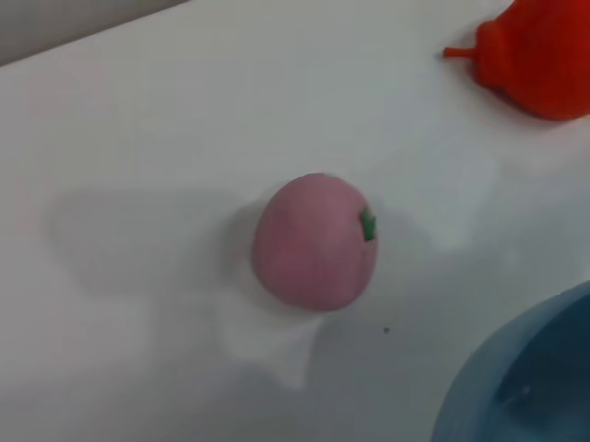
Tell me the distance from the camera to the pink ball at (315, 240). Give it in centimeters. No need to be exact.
24 centimetres
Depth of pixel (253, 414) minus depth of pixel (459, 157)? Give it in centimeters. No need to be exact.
-8 centimetres
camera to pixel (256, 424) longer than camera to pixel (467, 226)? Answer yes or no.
No
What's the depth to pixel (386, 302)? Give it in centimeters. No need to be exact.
28 centimetres
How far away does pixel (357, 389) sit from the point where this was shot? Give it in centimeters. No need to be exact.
26 centimetres
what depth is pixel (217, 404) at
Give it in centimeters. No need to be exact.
25 centimetres
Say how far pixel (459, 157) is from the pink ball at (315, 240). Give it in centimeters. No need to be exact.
13 centimetres
